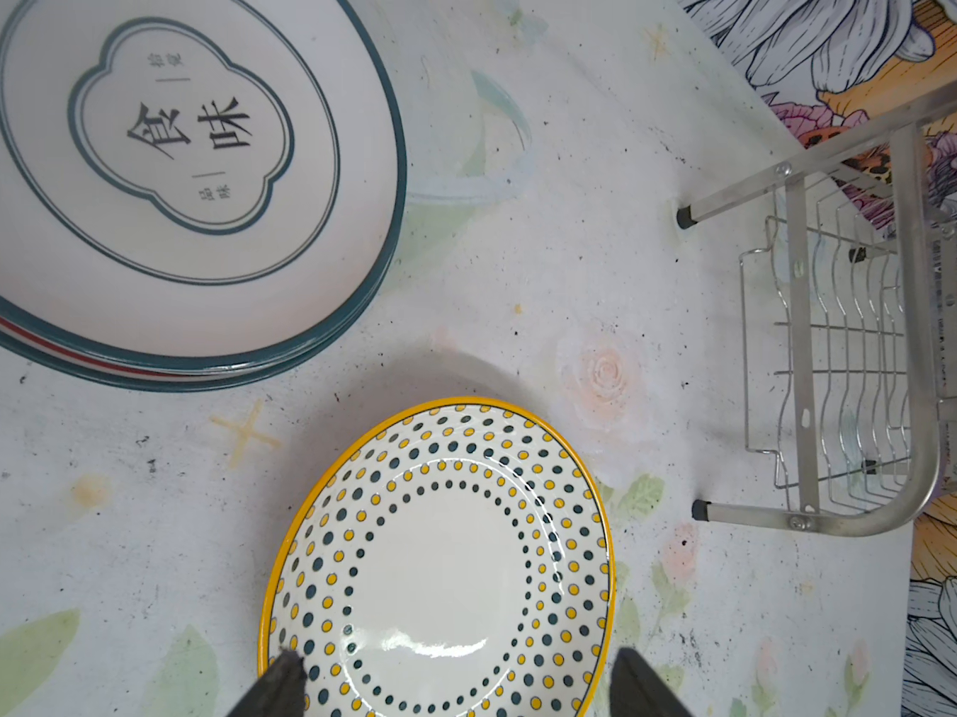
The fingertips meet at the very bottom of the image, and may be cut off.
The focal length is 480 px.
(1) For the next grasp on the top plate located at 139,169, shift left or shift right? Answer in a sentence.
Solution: To reach the top plate located at 139,169, the hand has to go left.
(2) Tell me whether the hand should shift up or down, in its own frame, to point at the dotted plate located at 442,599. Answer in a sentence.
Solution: To aim directly at the dotted plate located at 442,599, the end effector must shift, in its own frame, down.
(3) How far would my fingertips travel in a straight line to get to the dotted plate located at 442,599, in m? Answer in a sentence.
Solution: Right now, the dotted plate located at 442,599 is 0.190 m from the gripper tips.
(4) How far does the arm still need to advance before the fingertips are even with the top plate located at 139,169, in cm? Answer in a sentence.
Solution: The forward offset of the top plate located at 139,169 from the gripper's fingertips along the gripper's pointing direction is 14.0 cm.
